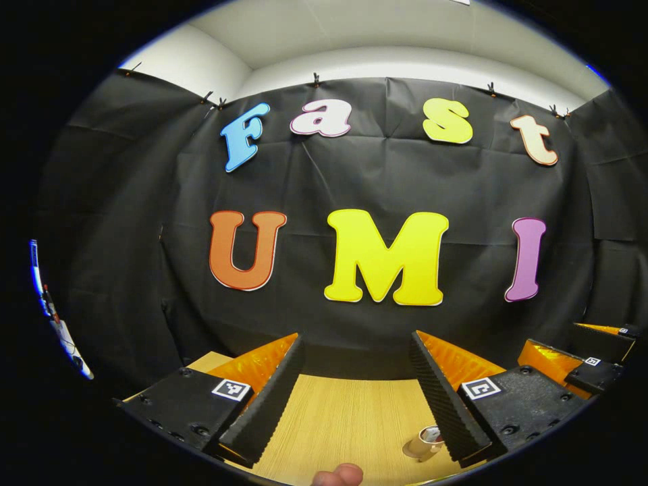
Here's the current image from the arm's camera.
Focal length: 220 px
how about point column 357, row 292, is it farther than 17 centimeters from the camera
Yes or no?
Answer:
yes
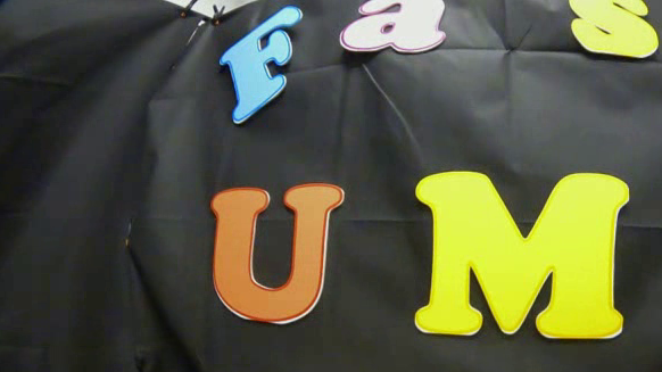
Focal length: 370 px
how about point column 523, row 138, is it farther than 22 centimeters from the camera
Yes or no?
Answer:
yes
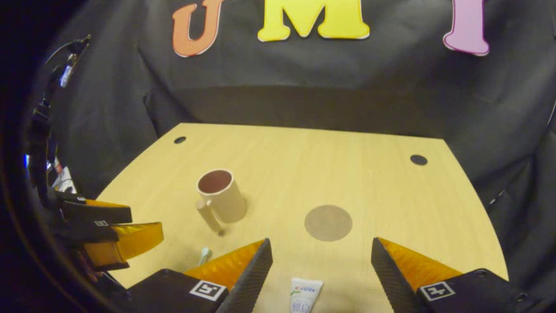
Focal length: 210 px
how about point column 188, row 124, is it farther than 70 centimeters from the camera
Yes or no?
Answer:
yes
